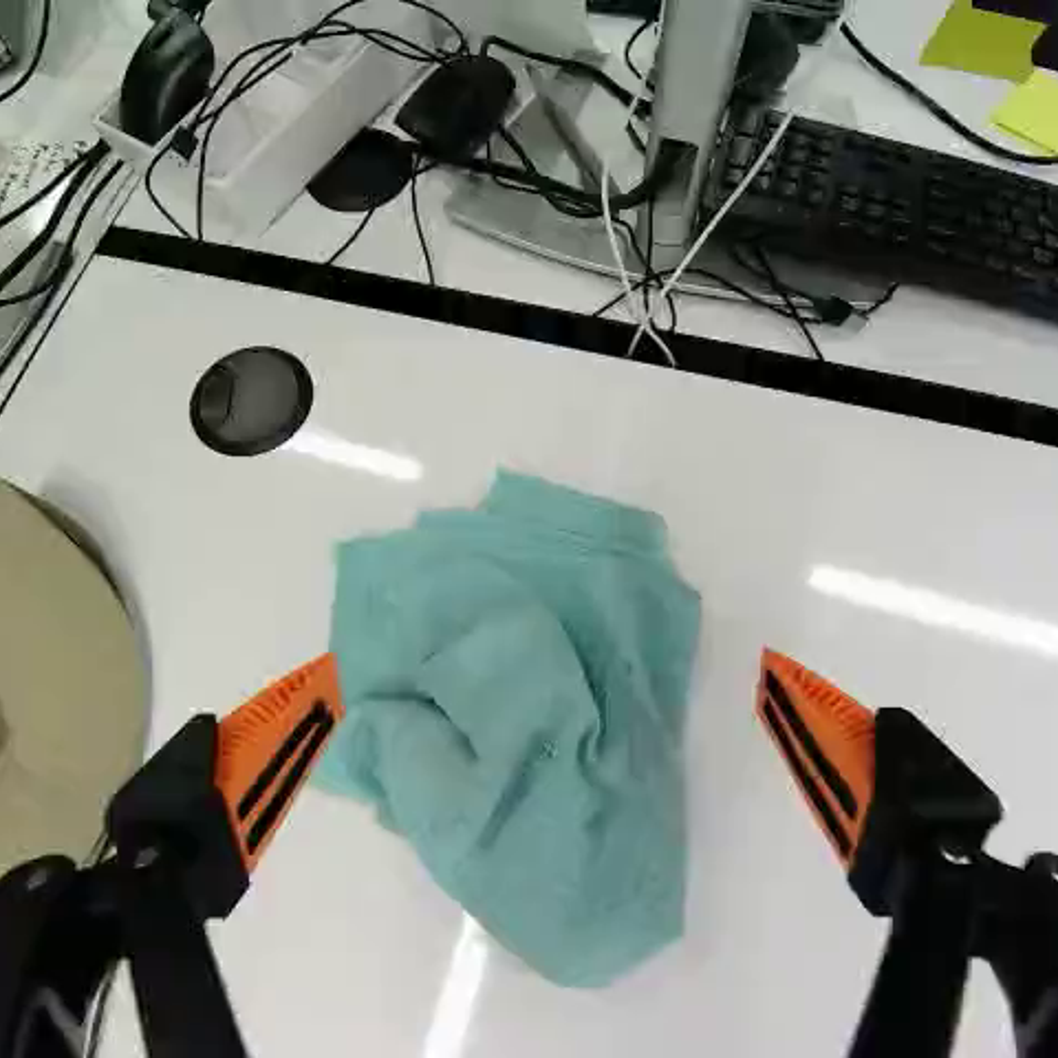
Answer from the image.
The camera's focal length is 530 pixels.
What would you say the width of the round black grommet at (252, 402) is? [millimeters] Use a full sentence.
In reality, the round black grommet at (252, 402) is 89 mm wide.
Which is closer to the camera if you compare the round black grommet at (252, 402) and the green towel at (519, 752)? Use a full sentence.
Comparing the round black grommet at (252, 402) and the green towel at (519, 752), the smaller distance from the camera belongs to the green towel.
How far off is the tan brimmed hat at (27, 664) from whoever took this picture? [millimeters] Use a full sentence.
The tan brimmed hat at (27, 664) sits 304 mm from the camera.
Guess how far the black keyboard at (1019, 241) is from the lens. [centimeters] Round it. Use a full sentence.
The z-distance from the camera to the black keyboard at (1019, 241) is 36 cm.
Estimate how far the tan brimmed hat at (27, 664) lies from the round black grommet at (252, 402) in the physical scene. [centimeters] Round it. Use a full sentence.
Taking depth into account, the round black grommet at (252, 402) and the tan brimmed hat at (27, 664) are 21 cm apart.
